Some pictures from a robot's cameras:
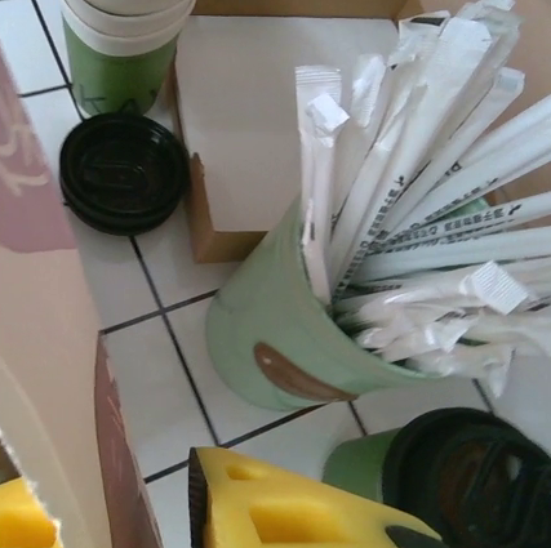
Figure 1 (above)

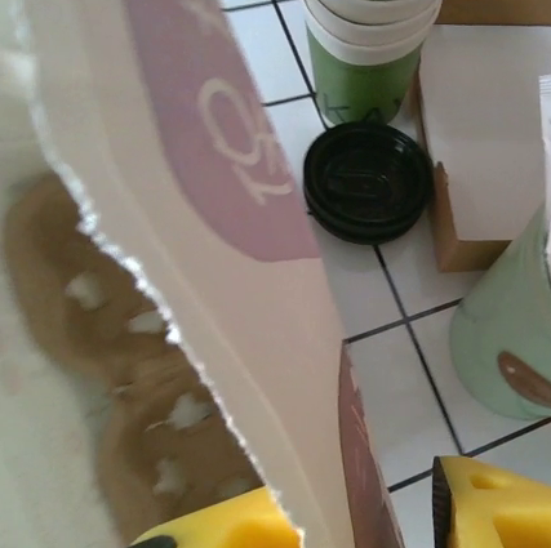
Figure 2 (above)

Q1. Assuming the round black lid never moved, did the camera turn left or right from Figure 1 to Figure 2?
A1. left

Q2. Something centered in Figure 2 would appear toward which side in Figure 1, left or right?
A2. left

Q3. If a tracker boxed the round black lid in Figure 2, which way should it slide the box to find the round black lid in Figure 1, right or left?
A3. left

